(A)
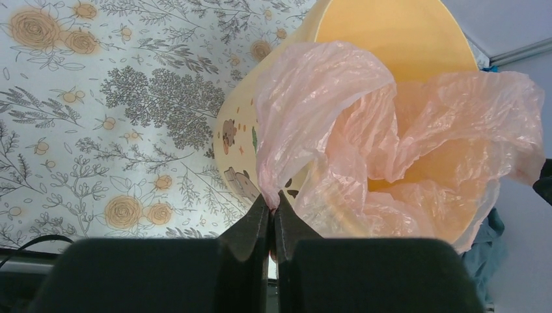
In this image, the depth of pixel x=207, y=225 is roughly 376 millimetres.
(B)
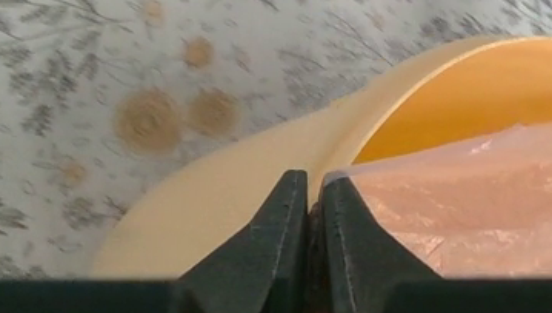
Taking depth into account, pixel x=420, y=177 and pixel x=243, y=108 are 256 millimetres apart.
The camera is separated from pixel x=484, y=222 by 187 millimetres.
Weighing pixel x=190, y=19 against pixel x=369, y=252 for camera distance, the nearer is pixel x=369, y=252.
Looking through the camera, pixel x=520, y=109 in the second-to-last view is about 252 millimetres away.
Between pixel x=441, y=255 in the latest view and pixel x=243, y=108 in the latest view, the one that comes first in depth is pixel x=441, y=255 in the latest view.
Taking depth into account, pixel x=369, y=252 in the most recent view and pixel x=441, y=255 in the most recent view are 86 millimetres apart.
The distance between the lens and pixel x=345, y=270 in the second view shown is 86 millimetres.
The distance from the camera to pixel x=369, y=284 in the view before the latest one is 31 millimetres.
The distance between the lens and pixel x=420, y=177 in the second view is 177 millimetres.
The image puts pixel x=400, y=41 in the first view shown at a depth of 286 millimetres.
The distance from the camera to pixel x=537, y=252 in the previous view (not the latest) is 699 millimetres.
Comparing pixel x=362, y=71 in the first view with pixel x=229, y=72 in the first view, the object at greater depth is pixel x=229, y=72 in the first view.
